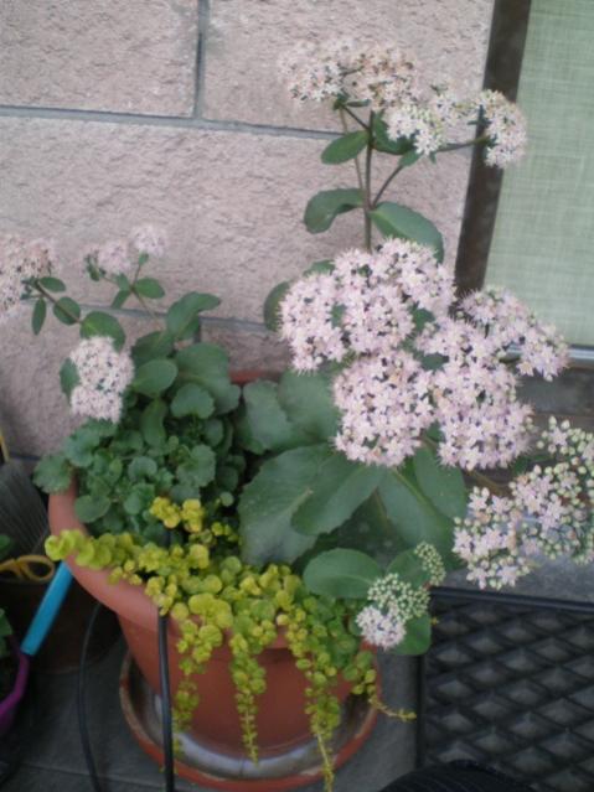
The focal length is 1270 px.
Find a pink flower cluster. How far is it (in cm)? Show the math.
Position in the image: (404, 353)
Edge pixels: (290, 289), (531, 423)
Span in the image = √((531 - 290)² + (423 - 289)²) = 276 px
Actual span ≈ 20.4 cm
Distance from the camera = focal length × actual span / span in the image = 1270 × 20.4 / 276 = 93.9 cm
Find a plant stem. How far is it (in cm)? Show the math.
Position in the image: (368, 185)
Edge pixels: (367, 249), (372, 110)
Span in the image = √((372 - 367)² + (249 - 110)²) = 139 px
Actual span ≈ 11.7 cm
Distance from the camera = focal length × actual span / span in the image = 1270 × 11.7 / 139 = 106.9 cm
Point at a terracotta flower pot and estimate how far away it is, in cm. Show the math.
Position in the image: (216, 676)
Edge pixels: (50, 524), (300, 743)
Span in the image = √((300 - 50)² + (743 - 524)²) = 332 px
Actual span ≈ 29.1 cm
Distance from the camera = focal length × actual span / span in the image = 1270 × 29.1 / 332 = 111.3 cm
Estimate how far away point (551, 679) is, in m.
1.270
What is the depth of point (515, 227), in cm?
129.9
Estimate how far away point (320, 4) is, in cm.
113.1
